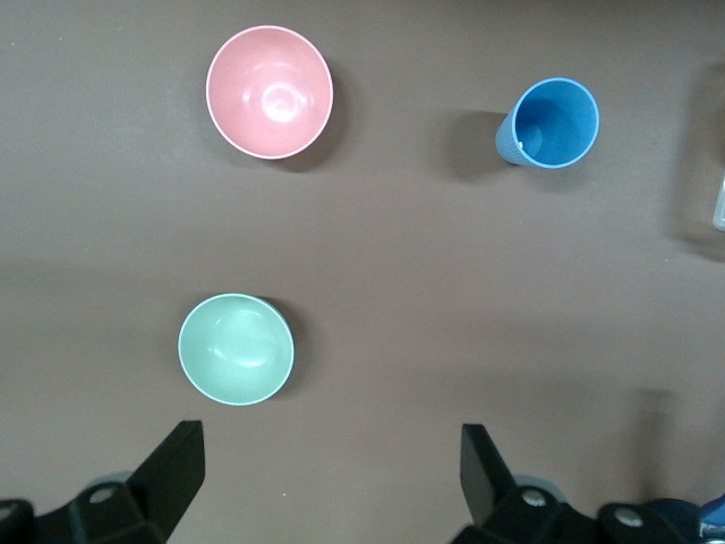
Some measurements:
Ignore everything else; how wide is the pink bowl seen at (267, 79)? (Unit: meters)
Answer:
~0.135 m
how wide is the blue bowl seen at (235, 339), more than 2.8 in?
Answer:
yep
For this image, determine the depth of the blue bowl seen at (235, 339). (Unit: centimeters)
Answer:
~55.3 cm
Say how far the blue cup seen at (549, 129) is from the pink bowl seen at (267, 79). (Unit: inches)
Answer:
~12.8 in
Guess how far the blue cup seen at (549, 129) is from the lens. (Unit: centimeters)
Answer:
~49.1 cm
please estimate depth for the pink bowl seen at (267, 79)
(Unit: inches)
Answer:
~19.6 in
